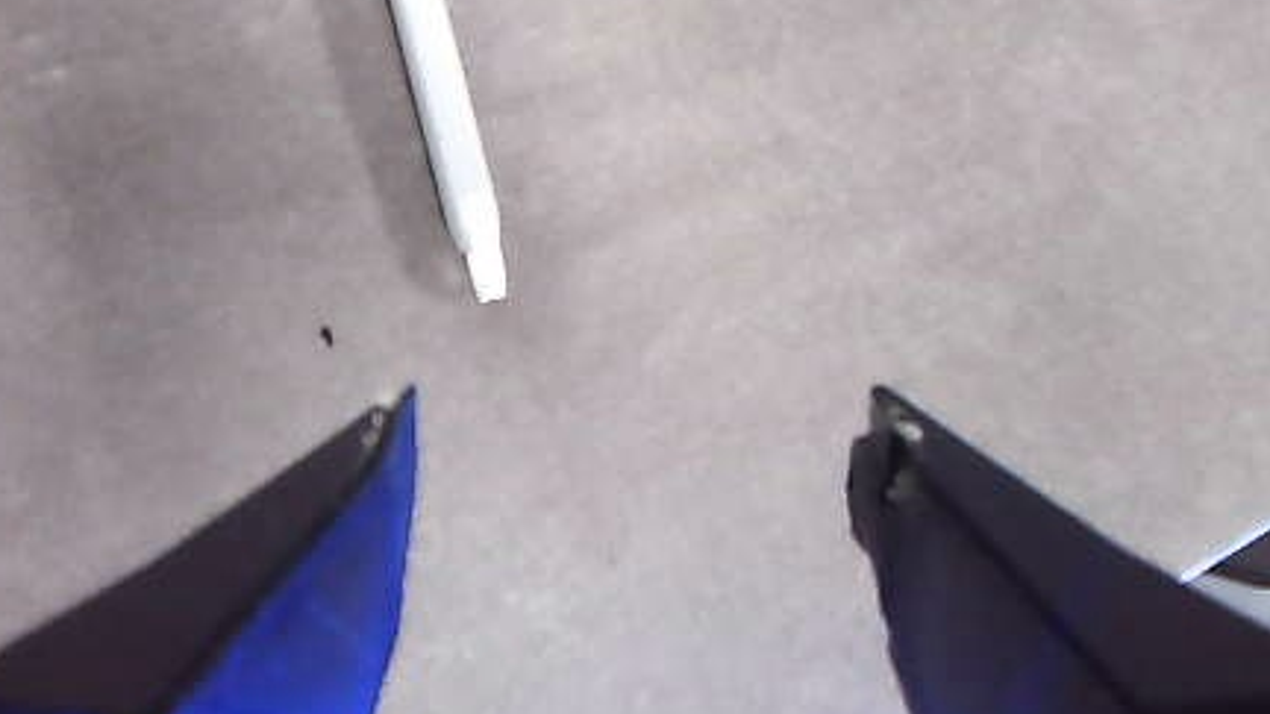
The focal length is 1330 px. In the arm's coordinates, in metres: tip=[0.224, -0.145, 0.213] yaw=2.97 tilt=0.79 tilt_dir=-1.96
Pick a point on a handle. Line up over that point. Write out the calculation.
Handle: at (424, 30)
Where the gripper would land: (457, 621)
Error right in the image ≈ -0.018 m
Error up in the image ≈ 0.144 m
Image right, in the arm's axes = (cos(yaw), sin(yaw)) = (cos(2.97), sin(2.97)) = (-0.985, 0.171)
Image up, in the arm's axes = (-sin(yaw), cos(yaw)) = (-0.171, -0.985)
Move = error right × image right + error up × image up = -0.018 × (-0.985, 0.171) + 0.144 × (-0.171, -0.985) = (-0.007, -0.145) m
Goal = tip + move = (0.224, -0.145) + (-0.007, -0.145) = (0.217, -0.290) m
Distance to move = √((-0.007)² + (-0.145)²) = 0.145 m
Lined up already (within 0.02 m)? 0.145 ≥ 0.02, so no
